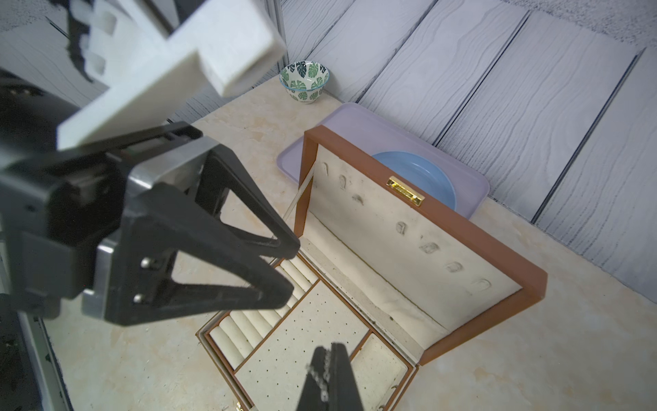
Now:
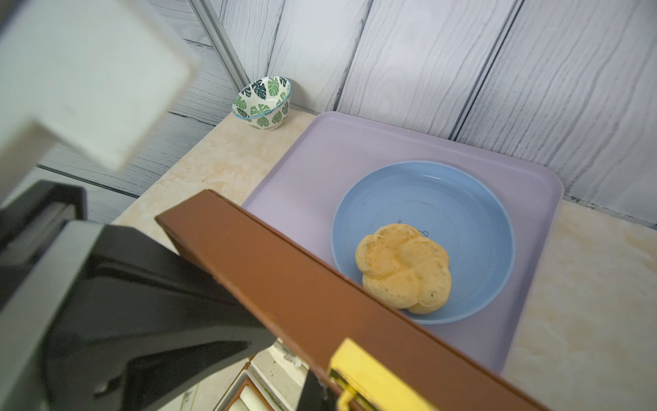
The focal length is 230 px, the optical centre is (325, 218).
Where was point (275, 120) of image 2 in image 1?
[312, 97]
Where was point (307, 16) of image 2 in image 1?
[357, 30]
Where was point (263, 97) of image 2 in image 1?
[302, 75]
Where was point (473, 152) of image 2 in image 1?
[444, 157]
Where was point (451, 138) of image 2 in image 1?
[433, 144]
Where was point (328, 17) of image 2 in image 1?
[372, 37]
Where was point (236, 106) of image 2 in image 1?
[282, 76]
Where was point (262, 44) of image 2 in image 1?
[313, 35]
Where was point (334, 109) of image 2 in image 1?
[356, 101]
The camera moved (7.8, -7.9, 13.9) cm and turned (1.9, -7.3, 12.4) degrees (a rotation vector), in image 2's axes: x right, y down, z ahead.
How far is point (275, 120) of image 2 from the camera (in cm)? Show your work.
In image 1: (312, 97)
Lens distortion: small, but non-square pixels can throw off triangulation
Depth by eye ≈ 44.9 cm
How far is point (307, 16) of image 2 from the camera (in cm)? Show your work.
In image 1: (357, 30)
Lens distortion: small, but non-square pixels can throw off triangulation
Depth by eye ≈ 35.3 cm
